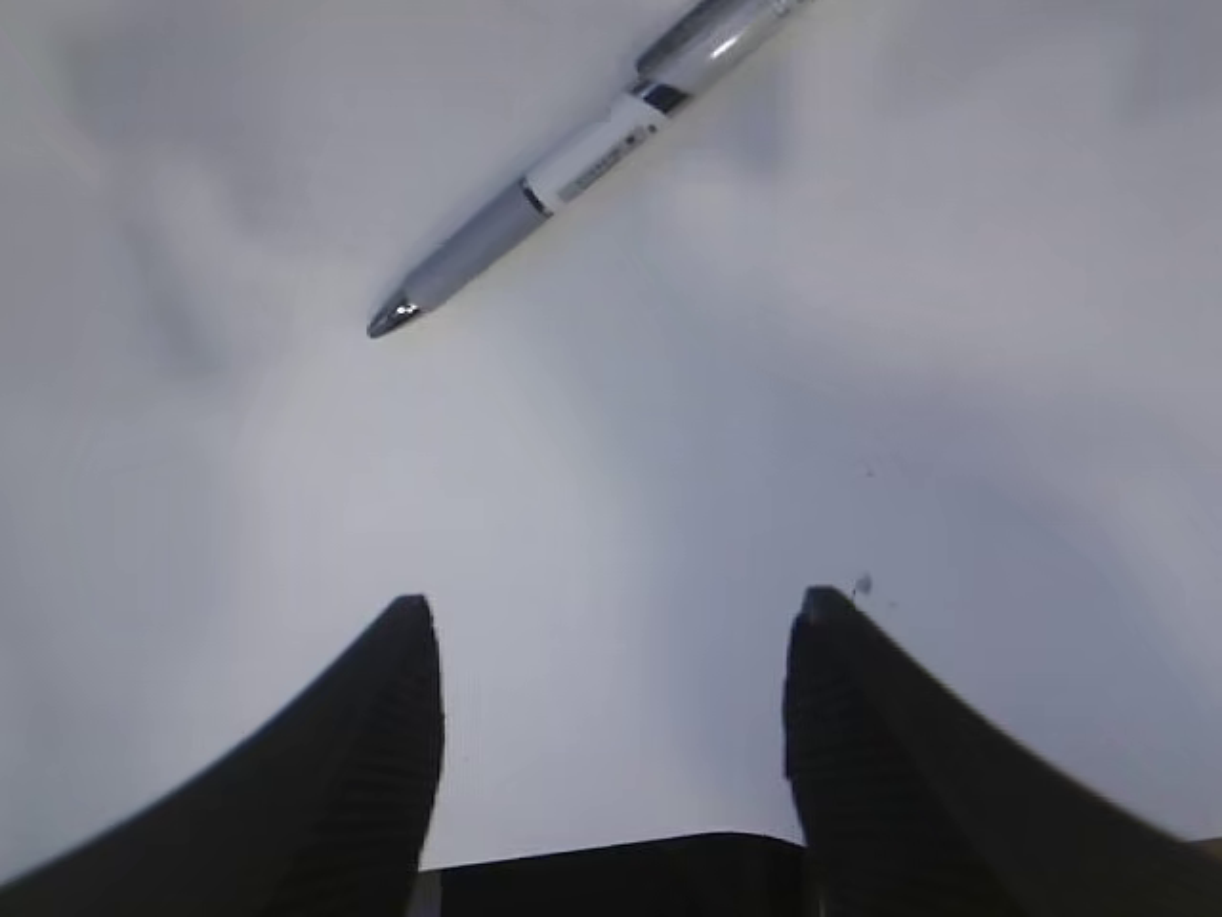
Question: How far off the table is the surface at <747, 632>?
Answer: Approx. 0.0 centimetres

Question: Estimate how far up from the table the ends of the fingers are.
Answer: Approx. 11.9 centimetres

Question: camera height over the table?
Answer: Approx. 22.4 centimetres

